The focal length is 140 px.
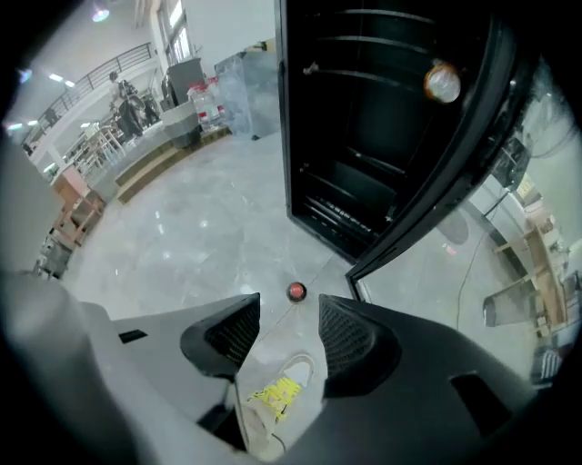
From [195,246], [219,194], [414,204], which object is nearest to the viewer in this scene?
[414,204]

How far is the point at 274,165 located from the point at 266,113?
695 millimetres

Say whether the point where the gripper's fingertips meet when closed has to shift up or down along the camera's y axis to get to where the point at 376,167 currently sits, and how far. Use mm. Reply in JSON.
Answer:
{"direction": "up", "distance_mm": 285}

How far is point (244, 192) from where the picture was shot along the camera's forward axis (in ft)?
2.51

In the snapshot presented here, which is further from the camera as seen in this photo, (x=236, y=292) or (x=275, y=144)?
(x=275, y=144)

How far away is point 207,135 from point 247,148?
63.7 cm

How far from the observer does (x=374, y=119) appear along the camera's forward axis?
1.228 feet

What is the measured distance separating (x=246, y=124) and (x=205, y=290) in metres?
1.41

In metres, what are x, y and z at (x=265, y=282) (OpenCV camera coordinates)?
(-0.096, 0.201, 0.497)

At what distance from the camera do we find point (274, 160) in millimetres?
955

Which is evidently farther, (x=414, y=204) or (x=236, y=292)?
(x=236, y=292)

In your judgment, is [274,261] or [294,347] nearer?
[294,347]

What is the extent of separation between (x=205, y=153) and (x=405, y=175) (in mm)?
1554

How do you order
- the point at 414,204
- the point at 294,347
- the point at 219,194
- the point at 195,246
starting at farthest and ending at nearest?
the point at 219,194
the point at 195,246
the point at 294,347
the point at 414,204

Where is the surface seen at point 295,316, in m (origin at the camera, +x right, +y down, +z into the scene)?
(0.013, 0.304, 0.435)

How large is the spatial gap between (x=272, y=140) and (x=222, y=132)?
2.300ft

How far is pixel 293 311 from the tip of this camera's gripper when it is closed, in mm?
413

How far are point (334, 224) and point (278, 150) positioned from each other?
0.87 meters

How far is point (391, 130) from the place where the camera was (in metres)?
0.36

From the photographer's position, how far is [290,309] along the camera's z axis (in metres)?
0.45

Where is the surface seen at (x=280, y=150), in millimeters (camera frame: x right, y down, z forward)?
(-90, -662, 1046)

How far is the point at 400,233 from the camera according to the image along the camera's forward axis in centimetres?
21.6

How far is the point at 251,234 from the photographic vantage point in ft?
2.00

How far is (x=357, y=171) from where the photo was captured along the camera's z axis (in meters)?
0.42

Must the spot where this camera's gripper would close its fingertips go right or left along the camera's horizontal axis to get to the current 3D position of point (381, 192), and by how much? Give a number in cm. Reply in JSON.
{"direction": "right", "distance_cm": 30.1}

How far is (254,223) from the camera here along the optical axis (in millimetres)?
642

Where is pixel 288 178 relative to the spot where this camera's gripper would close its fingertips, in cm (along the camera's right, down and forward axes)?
(-0.2, -22.4, 33.3)
